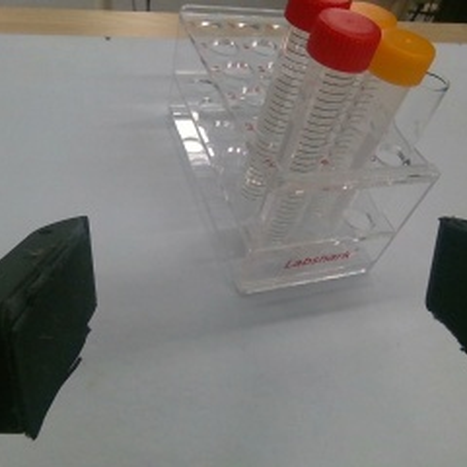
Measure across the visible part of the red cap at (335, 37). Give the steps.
Actual size ≈ 1.9 cm
Opposite edges: (313, 27), (371, 53)
Size in the image = √((371 − 313)² + (53 − 27)²) = 64 px
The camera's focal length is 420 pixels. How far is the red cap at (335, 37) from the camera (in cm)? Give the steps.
Distance = focal length × actual size / size in the image = 420 × 1.9 / 64 = 12.5 cm
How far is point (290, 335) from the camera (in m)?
0.198
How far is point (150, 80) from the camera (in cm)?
32.5
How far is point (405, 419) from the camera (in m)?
0.180
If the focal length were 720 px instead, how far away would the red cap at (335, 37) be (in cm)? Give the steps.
Distance = focal length × actual size / size in the image = 720 × 1.9 / 64 = 21.4 cm
